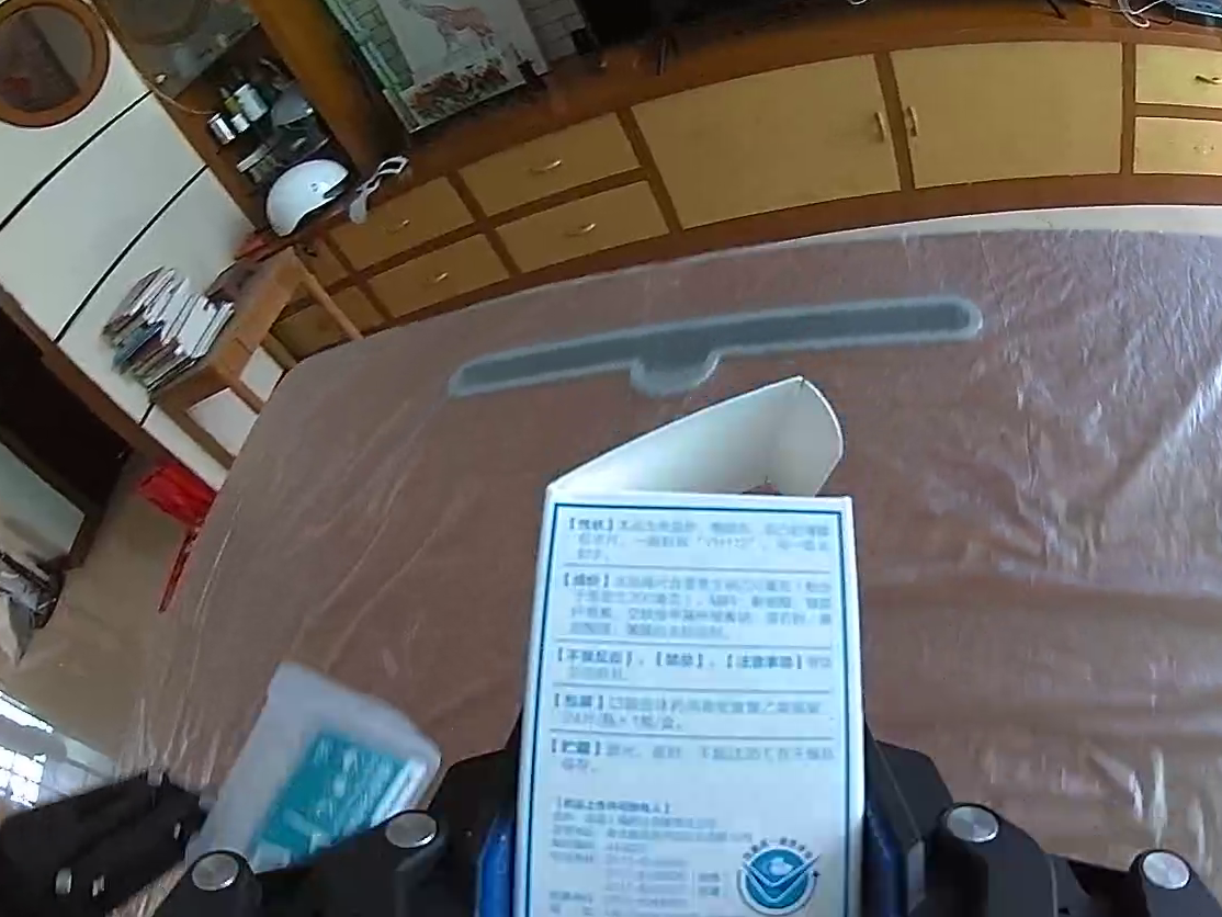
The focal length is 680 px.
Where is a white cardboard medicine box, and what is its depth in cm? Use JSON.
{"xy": [688, 745], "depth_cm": 8.9}
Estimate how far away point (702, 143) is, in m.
1.36
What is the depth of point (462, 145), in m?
1.42
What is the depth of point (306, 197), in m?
1.52
